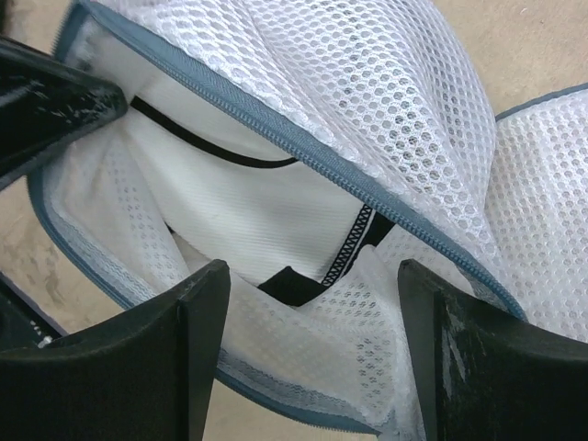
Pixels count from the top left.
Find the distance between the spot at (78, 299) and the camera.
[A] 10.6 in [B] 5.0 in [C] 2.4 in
A
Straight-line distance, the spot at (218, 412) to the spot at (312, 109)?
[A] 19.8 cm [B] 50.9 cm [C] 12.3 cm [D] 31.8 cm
A
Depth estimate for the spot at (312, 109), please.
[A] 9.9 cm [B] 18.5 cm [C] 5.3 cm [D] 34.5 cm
A
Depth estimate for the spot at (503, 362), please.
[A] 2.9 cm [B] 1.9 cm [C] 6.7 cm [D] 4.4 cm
C
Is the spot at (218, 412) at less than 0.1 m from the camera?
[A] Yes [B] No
B
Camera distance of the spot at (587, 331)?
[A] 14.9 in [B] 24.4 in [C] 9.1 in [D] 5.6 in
D
